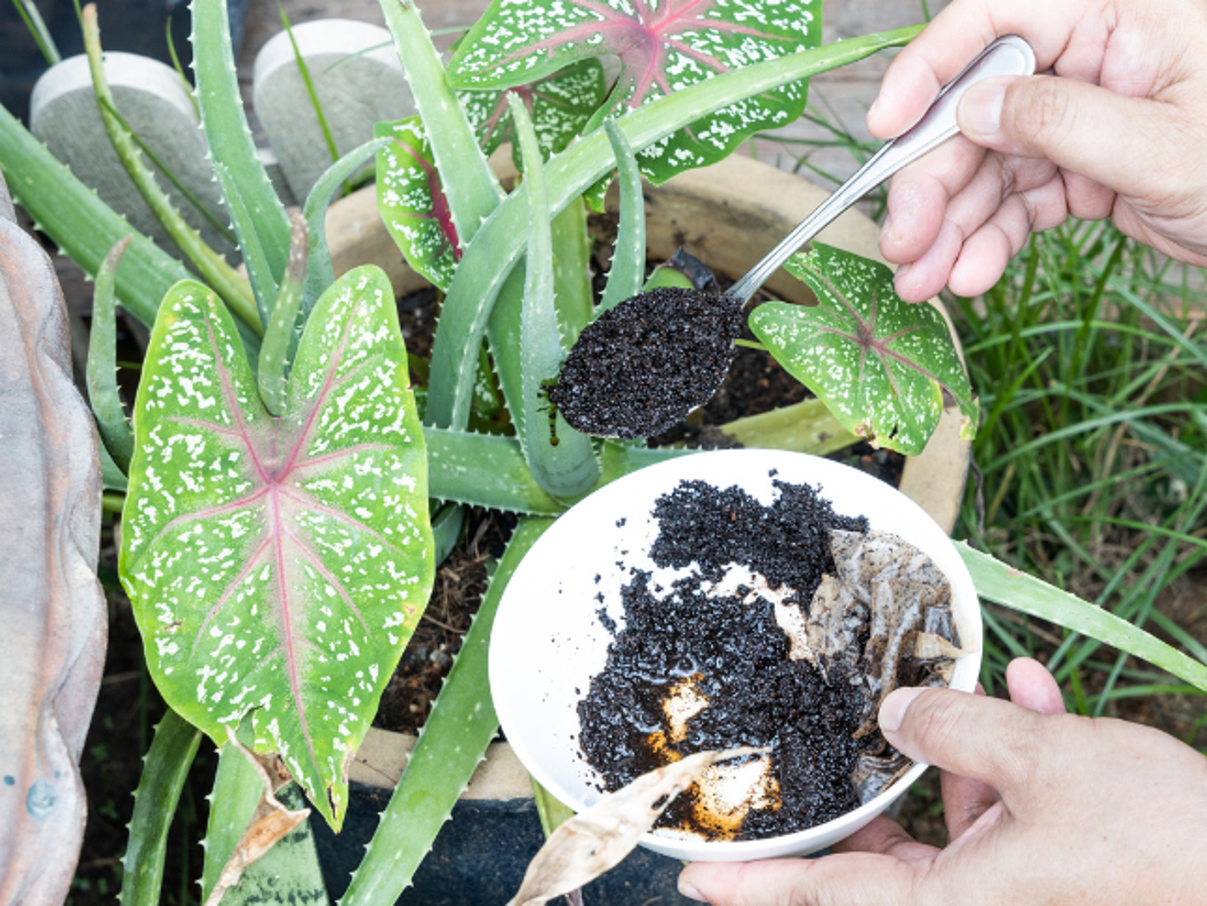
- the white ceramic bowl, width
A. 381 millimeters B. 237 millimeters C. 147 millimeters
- C
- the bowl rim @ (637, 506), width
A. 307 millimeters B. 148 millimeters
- B
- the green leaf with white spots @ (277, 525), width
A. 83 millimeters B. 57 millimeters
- A
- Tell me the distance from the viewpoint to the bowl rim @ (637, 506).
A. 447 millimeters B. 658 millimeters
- A
